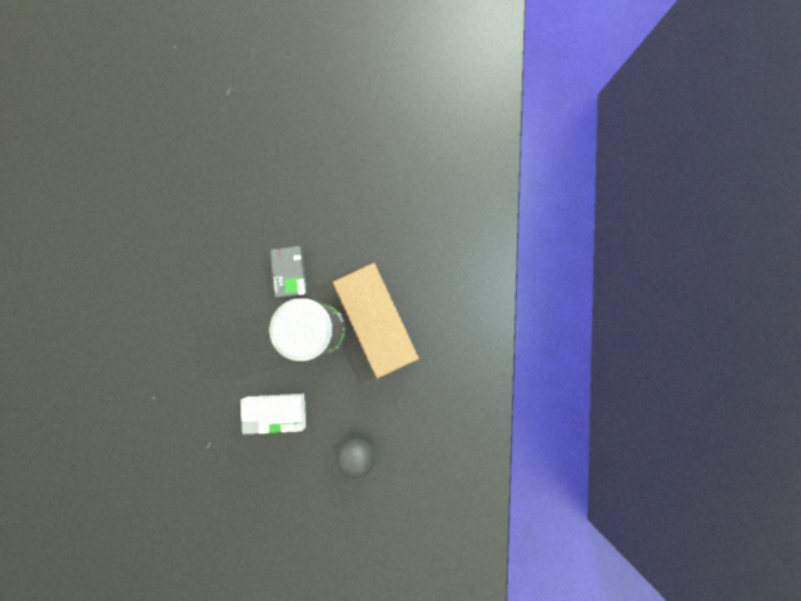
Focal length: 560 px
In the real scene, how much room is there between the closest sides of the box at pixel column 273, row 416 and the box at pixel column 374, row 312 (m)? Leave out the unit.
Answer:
0.08
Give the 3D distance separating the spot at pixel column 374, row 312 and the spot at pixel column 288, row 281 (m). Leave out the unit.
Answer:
0.10
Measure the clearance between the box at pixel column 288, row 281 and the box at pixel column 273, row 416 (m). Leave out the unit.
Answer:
0.10
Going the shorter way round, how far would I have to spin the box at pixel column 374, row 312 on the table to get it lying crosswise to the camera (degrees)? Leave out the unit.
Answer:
65
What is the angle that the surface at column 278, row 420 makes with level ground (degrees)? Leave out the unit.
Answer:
0
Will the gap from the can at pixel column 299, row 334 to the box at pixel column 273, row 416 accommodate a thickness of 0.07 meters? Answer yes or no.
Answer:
No.
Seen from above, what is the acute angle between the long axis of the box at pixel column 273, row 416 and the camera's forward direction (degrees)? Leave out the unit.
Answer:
87
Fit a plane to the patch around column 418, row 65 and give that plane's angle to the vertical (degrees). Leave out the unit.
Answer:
90
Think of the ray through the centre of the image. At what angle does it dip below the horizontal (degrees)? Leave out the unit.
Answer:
87
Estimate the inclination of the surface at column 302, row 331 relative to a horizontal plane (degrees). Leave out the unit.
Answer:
0
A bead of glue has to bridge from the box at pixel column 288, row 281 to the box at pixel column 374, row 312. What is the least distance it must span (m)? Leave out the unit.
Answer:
0.03
